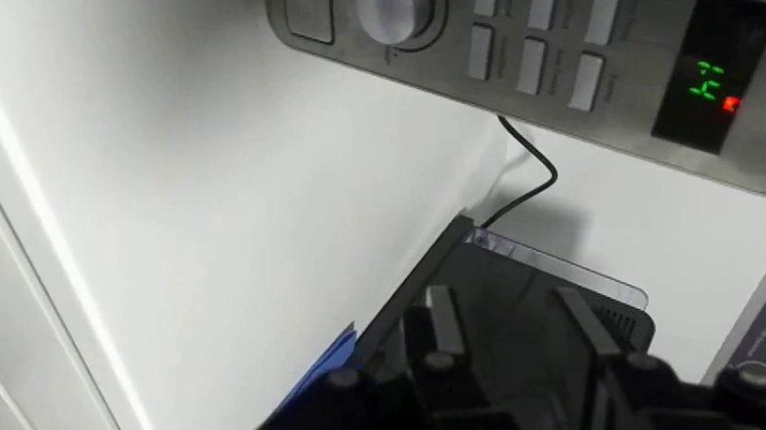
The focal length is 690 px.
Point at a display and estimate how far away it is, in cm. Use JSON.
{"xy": [729, 26], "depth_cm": 21.1}
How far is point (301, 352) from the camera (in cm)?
49.4
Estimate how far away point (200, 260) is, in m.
0.353
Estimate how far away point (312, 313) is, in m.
0.485
